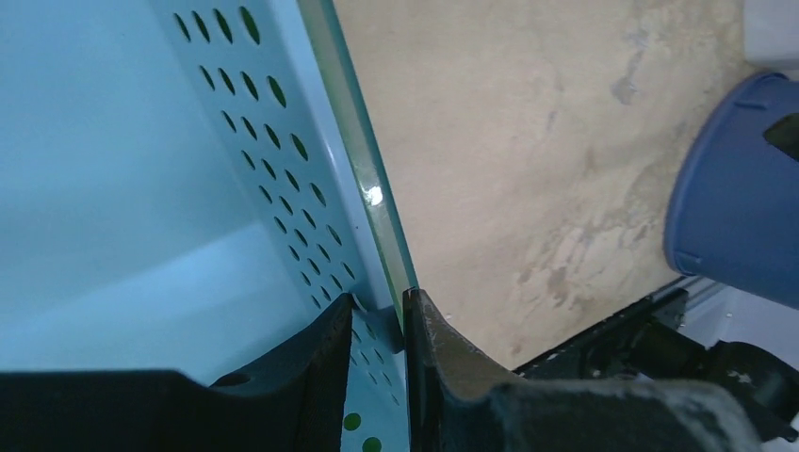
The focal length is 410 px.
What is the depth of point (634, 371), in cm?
47.4
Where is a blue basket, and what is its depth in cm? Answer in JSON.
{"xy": [730, 244], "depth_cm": 40.3}
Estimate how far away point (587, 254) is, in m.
0.381
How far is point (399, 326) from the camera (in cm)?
13.0
